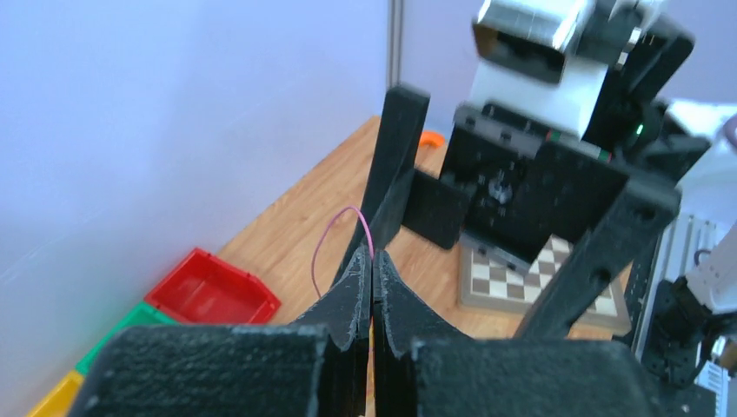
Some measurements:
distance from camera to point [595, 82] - 16.4 cm.
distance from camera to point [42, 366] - 54.8 cm.
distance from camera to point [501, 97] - 18.9 cm.
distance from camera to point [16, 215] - 44.2 cm.
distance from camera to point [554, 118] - 18.0 cm.
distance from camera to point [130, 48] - 46.8 cm.
